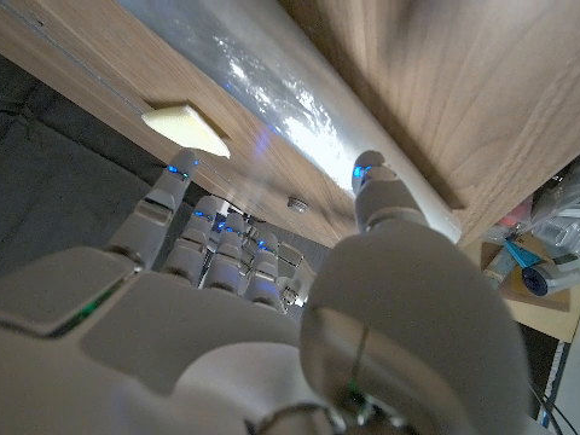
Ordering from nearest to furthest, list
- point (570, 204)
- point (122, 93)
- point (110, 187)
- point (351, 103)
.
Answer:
point (351, 103)
point (122, 93)
point (110, 187)
point (570, 204)

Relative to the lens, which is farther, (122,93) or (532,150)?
(122,93)

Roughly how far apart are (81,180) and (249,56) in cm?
75.6

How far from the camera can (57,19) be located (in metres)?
0.24

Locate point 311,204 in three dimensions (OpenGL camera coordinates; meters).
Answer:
(0.037, 0.021, -0.498)

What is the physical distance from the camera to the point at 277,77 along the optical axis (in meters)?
0.13

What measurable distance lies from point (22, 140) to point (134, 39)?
1.818 ft

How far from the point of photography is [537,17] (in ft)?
0.34

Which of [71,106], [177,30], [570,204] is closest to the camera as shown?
[177,30]

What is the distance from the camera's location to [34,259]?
0.64m

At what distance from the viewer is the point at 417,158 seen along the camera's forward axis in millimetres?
219

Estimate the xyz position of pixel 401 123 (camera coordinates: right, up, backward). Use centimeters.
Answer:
(7.4, 5.7, -18.6)

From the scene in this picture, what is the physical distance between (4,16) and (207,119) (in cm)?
23.9

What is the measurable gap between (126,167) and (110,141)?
0.261ft

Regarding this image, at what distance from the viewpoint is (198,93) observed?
263 mm

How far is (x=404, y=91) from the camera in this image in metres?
0.16

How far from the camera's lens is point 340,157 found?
16.6 centimetres

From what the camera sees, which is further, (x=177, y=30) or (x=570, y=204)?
(x=570, y=204)

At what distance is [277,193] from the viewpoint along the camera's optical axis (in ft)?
1.73

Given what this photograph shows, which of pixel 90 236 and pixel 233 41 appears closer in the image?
pixel 233 41

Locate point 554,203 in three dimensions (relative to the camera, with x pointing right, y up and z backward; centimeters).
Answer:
(126.8, 5.9, -139.9)

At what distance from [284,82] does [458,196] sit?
194mm

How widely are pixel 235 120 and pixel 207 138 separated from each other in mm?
60
